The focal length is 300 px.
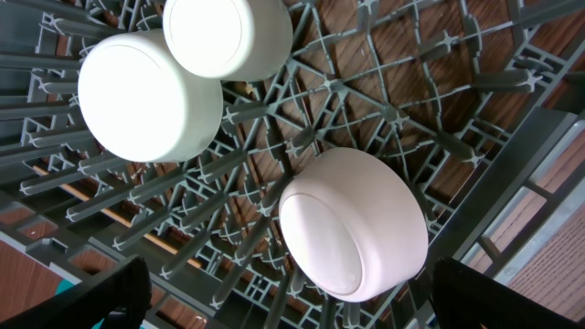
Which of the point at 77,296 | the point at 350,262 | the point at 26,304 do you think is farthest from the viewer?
the point at 26,304

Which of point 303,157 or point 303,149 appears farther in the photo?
point 303,157

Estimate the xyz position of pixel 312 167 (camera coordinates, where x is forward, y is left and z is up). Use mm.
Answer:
(231, -17, -3)

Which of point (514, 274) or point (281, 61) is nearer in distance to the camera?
point (514, 274)

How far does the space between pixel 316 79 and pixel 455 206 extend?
6.76 inches

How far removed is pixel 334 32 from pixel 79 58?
0.273 meters

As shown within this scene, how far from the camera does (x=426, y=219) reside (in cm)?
20.5

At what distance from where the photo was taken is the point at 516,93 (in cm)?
24.2

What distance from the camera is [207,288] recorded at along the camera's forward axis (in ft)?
1.080

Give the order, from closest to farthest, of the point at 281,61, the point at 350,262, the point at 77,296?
the point at 77,296 < the point at 350,262 < the point at 281,61

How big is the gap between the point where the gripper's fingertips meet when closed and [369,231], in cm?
10.0

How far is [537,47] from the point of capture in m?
0.233

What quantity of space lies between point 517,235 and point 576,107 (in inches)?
3.77

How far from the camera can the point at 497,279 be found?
0.189 meters

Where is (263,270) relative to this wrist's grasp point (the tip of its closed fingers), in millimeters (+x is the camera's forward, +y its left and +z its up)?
(238, 29, -85)

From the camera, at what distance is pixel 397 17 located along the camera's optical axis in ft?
0.806

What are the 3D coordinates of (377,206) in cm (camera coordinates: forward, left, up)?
(18.7, -5.5, -2.7)

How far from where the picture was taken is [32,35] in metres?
0.309

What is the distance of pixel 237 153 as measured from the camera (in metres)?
0.296

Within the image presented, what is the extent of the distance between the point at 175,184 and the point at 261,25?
207mm

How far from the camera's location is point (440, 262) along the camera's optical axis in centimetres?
9.2

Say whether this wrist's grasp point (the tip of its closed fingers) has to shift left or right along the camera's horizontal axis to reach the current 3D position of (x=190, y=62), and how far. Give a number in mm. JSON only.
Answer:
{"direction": "left", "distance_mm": 60}

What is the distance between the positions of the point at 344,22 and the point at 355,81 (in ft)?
0.169

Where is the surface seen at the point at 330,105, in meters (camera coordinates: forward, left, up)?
(0.277, -0.038, 0.054)

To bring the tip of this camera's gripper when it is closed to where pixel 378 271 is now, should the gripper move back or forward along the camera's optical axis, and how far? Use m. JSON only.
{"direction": "forward", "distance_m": 0.091}

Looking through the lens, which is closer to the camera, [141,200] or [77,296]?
[77,296]

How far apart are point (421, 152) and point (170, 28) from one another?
8.62 inches
